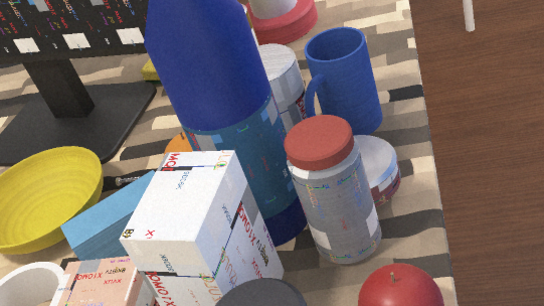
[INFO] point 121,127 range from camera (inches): 35
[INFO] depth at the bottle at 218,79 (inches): 21
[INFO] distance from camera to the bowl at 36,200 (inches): 32
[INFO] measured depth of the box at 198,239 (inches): 19
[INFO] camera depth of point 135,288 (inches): 23
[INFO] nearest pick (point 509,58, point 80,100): point 80,100
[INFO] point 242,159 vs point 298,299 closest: point 298,299
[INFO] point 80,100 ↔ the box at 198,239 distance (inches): 20
